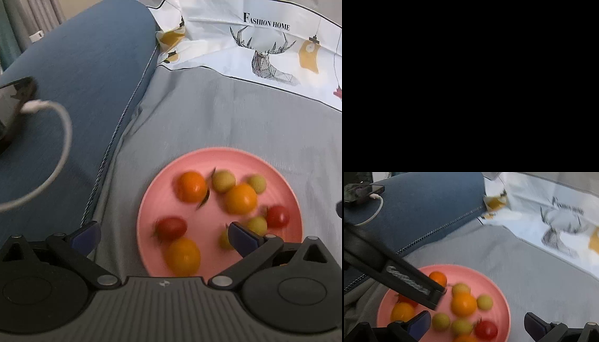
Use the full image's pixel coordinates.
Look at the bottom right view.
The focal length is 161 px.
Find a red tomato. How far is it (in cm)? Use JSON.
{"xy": [486, 329], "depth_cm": 20.8}
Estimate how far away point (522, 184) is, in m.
0.471
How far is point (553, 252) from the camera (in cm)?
39.5
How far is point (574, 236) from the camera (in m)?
0.439
